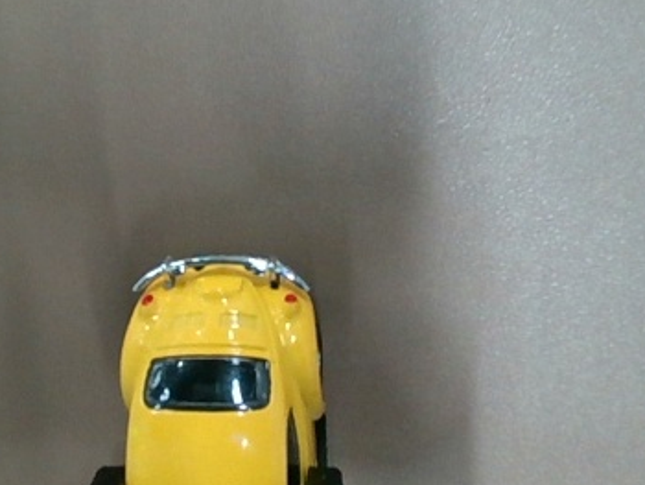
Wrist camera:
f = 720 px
Of the surface at (430,388) and the surface at (223,482), which sits deeper in the scene?
[1] the surface at (223,482)
[2] the surface at (430,388)
[2] the surface at (430,388)

Of the surface at (229,137) and the yellow beetle car located at (212,430), which sits deeper in the scene?
[1] the yellow beetle car located at (212,430)
[2] the surface at (229,137)
[2] the surface at (229,137)

Of the surface at (225,353) and the surface at (529,192), which sits deeper in the scene?
[1] the surface at (225,353)
[2] the surface at (529,192)
[2] the surface at (529,192)

Between the yellow beetle car located at (212,430) and the surface at (225,353), what's the distance?
[1] 3.3 cm
[2] 1.5 cm
[2] 1.5 cm

What distance separates the surface at (435,194) from the camera?
[1] 26.6 cm
[2] 16.4 cm
[3] 69.6 cm
[4] 43.0 cm
[2] 16.4 cm

The surface at (69,340) is how far from the camera?
[1] 11.5 cm
[2] 26.3 cm
[3] 17.4 cm
[3] 17.4 cm

distance the surface at (529,192) and the surface at (229,137)
[1] 6.9 cm
[2] 4.4 cm
[1] 6.9 cm

Distance from the surface at (435,194) to the surface at (223,482)?
[1] 7.7 cm
[2] 3.6 cm
[3] 1.7 cm
[4] 16.7 cm
[1] 7.7 cm

